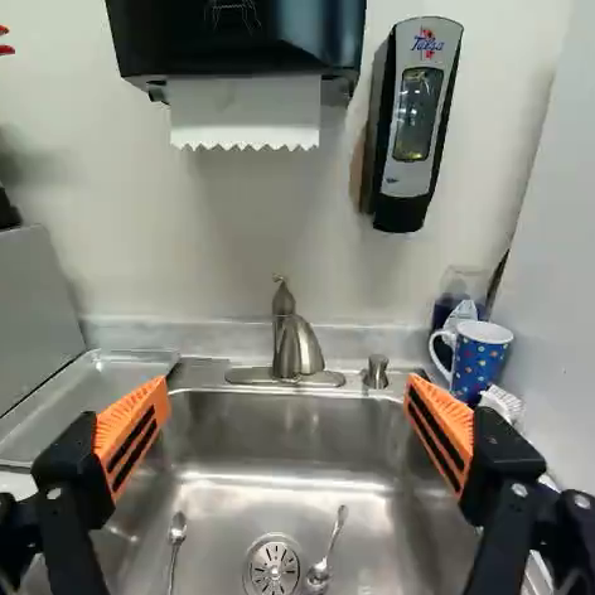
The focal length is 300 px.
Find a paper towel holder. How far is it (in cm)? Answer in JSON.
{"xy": [164, 38], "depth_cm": 33.4}
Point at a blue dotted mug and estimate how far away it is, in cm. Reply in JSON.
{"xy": [480, 347], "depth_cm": 52.0}
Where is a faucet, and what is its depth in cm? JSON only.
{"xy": [295, 349], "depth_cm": 41.4}
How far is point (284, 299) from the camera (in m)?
0.569
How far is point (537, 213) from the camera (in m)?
0.491
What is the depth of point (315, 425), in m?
0.626
